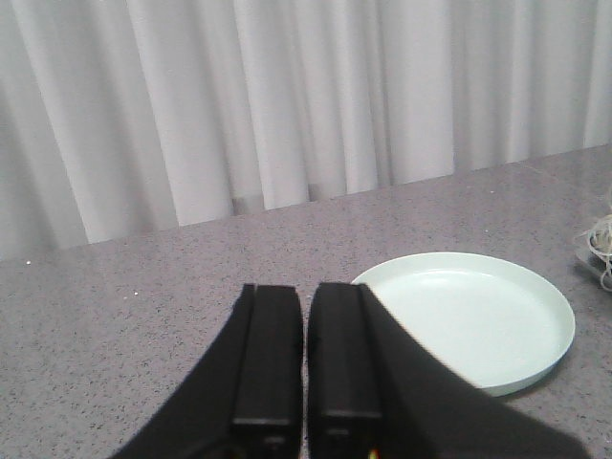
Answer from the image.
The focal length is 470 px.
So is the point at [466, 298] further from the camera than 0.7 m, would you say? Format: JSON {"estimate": false}
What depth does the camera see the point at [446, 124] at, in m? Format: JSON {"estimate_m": 0.709}
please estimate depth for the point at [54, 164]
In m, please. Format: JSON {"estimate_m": 0.681}
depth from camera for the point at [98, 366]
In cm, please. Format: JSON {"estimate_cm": 41.7}
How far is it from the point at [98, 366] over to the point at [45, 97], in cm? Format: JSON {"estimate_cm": 37.3}
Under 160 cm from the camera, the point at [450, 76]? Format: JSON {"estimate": true}
